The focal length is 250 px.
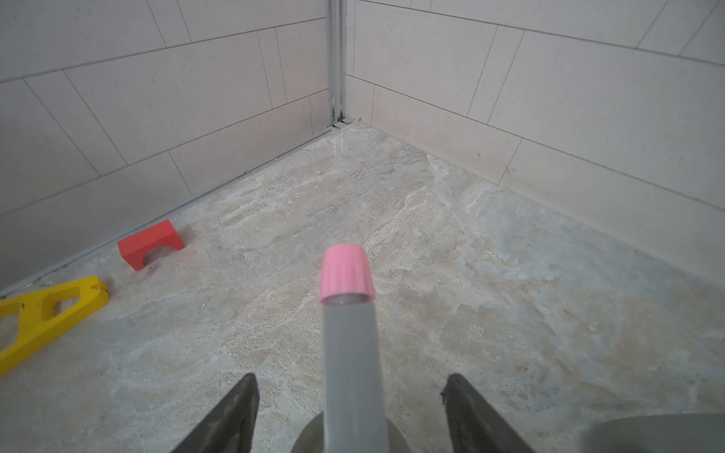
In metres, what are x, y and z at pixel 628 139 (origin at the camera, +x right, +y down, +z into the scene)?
(0.347, -0.119, 0.318)

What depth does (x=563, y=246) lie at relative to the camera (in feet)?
1.166

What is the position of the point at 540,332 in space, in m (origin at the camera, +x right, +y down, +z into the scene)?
(0.210, 0.094, 0.281)

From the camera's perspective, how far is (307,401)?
0.779 feet

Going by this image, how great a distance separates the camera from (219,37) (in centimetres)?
39.0

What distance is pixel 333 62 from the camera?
1.751ft

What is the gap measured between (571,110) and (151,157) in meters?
0.616

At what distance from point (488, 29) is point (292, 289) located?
0.423 meters

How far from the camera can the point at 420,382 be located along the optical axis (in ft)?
0.815

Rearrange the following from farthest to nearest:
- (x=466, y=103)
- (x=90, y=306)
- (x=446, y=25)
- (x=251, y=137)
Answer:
(x=251, y=137)
(x=466, y=103)
(x=446, y=25)
(x=90, y=306)

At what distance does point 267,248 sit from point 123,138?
0.854 feet

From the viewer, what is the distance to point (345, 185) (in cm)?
43.8

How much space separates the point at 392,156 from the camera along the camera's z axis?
1.617 feet

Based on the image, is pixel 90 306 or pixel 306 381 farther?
pixel 90 306

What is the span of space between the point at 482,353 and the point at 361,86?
1.689 feet

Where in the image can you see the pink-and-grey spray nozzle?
[347, 274]

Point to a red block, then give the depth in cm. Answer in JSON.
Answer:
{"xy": [151, 244], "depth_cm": 31.8}

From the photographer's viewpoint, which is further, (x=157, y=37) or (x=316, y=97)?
(x=316, y=97)

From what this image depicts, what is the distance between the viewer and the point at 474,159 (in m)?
0.464
